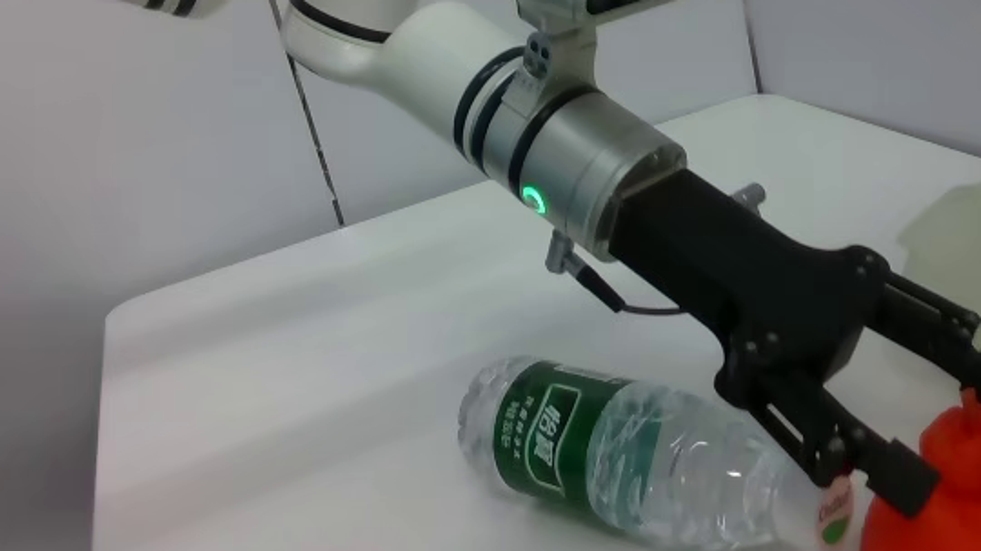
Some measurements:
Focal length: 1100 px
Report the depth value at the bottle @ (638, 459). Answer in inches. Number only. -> 17.4
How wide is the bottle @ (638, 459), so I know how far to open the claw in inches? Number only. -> 2.5
